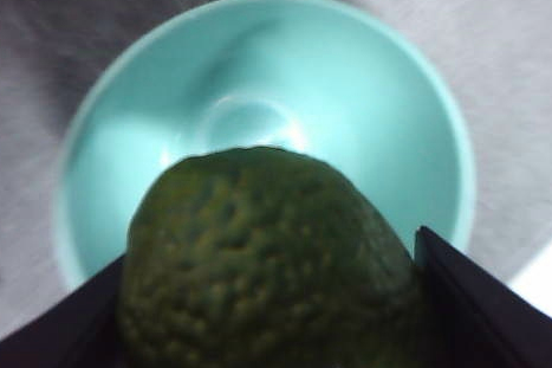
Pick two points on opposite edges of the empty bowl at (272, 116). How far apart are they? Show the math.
Real size ≈ 11.8 cm
Edges: (65, 151), (459, 111)
Size in the image = sqrt((459 - 65)^2 + (151 - 111)^2) = 396 px
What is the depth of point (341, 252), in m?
0.080
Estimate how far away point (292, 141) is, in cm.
21.1
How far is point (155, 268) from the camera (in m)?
0.079
